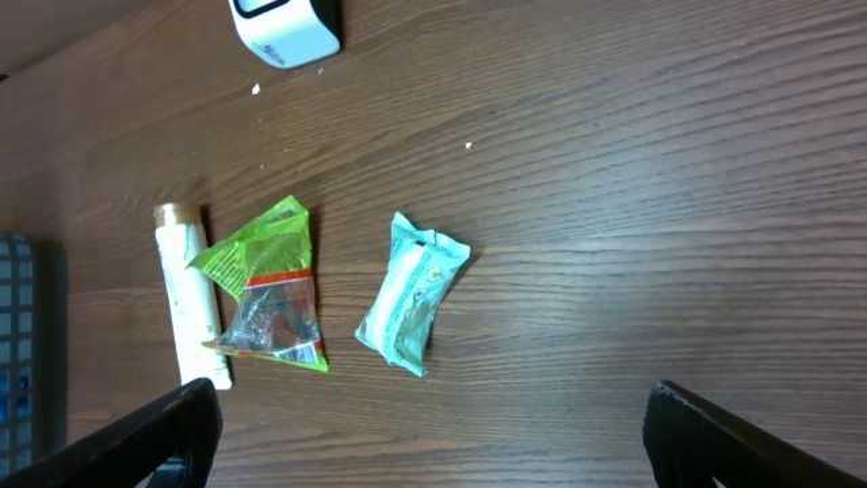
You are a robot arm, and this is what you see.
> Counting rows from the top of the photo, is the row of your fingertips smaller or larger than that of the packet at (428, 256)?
Larger.
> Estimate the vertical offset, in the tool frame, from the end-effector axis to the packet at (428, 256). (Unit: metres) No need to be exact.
0.09 metres down.
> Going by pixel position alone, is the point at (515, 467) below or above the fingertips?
Below.
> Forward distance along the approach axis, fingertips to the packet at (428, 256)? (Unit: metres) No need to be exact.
About 0.25 metres.
